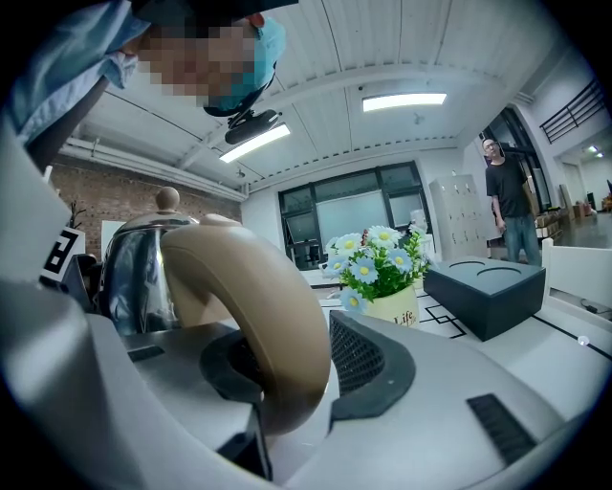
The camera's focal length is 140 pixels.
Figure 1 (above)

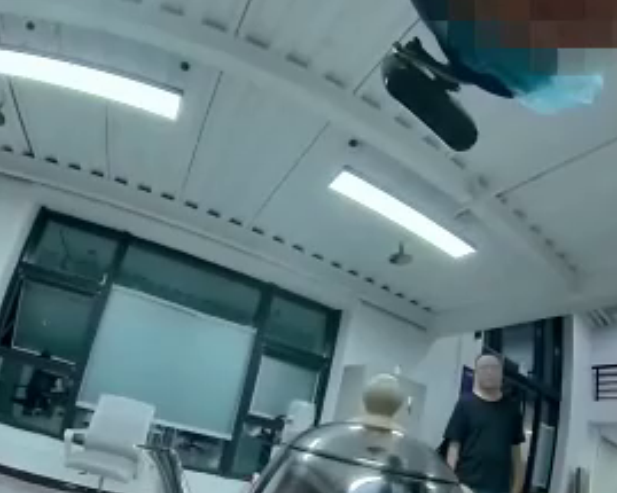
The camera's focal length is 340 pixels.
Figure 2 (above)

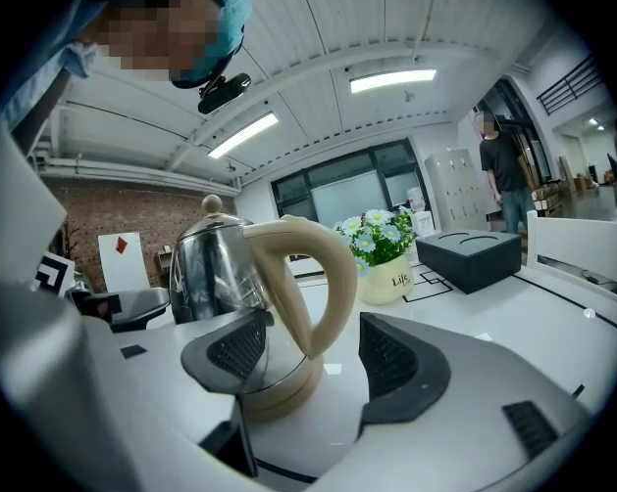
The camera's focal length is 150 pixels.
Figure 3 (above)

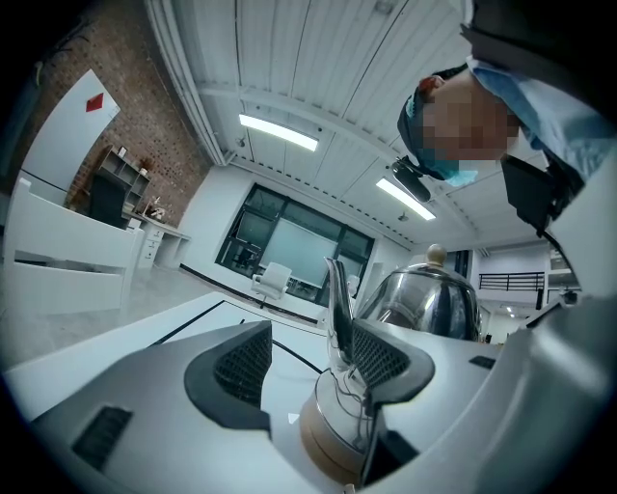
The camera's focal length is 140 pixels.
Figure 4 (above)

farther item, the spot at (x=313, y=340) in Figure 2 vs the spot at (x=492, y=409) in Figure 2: the spot at (x=313, y=340) in Figure 2
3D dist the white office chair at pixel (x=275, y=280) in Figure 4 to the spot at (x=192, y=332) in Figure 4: 2.3 metres
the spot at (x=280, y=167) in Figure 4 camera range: 3.0 metres
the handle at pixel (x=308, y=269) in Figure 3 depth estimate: 3.6 metres
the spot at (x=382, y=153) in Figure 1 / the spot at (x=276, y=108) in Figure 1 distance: 2.4 metres
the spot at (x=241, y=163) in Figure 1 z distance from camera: 2.7 metres
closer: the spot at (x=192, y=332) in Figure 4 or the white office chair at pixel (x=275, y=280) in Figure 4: the spot at (x=192, y=332) in Figure 4
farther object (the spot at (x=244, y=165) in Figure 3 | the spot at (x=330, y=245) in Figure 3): the spot at (x=244, y=165) in Figure 3
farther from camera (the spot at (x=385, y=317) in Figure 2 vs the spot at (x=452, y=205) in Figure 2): the spot at (x=385, y=317) in Figure 2
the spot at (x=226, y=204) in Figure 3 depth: 3.5 metres
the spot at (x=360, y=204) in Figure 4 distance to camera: 3.3 metres
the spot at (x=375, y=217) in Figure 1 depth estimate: 3.1 metres
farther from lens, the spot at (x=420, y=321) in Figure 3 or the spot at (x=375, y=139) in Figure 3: the spot at (x=375, y=139) in Figure 3
